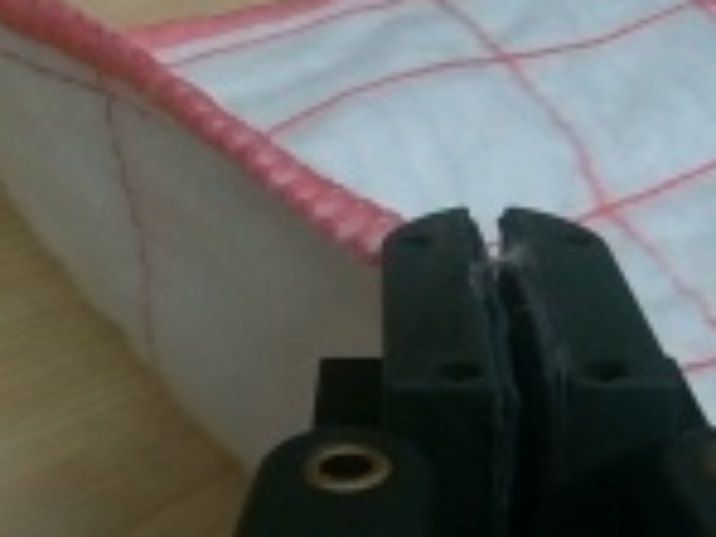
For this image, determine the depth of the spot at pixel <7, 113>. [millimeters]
approximately 178 mm
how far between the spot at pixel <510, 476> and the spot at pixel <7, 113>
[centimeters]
approximately 12.4 cm
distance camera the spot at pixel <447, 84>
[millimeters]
approximately 255 mm
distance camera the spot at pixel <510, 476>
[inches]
approximately 3.4 in
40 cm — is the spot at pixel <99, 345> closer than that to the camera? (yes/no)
yes
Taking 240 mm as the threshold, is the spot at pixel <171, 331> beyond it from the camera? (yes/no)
no
